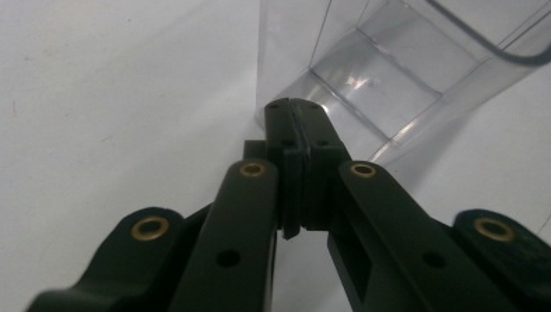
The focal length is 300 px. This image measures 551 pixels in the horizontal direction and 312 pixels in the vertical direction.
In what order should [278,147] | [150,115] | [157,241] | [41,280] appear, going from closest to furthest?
1. [157,241]
2. [278,147]
3. [41,280]
4. [150,115]

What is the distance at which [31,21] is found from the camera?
6.19 inches

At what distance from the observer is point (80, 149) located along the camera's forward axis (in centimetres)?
13.7

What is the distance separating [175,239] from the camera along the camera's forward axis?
0.202 feet

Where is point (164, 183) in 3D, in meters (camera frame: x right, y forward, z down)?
(-0.050, 0.135, 0.013)

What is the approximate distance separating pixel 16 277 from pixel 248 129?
0.113 metres

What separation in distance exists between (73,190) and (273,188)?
10.4cm

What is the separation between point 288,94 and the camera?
6.31 inches

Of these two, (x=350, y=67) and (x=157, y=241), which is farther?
(x=350, y=67)

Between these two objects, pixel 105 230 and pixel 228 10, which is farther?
pixel 228 10

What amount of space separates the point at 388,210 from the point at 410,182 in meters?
0.087

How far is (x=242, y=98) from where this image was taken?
0.153 m

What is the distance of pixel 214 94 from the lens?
0.153 metres

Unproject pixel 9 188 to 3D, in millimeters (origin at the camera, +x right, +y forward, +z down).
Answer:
(-116, 129, 14)

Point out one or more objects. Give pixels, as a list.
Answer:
- clear box (393, 76)

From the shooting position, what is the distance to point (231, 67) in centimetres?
15.9

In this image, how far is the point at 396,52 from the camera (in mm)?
168

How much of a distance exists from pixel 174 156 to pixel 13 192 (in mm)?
69
